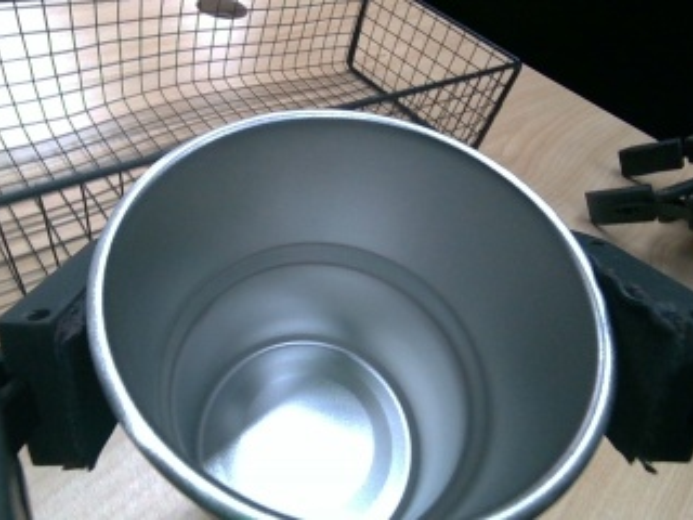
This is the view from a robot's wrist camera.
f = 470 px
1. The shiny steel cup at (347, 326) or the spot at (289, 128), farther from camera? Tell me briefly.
Probably the shiny steel cup at (347, 326).
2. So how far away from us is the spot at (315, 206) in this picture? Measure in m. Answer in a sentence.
The depth is 0.10 m.
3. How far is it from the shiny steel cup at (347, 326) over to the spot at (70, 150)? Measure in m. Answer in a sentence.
My estimate is 0.24 m.
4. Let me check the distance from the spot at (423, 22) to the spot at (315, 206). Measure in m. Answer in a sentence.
I get 0.51 m.
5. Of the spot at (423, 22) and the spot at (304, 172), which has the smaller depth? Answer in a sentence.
The spot at (304, 172) is the nearer one.
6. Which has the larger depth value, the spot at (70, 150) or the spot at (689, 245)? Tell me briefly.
The spot at (689, 245).
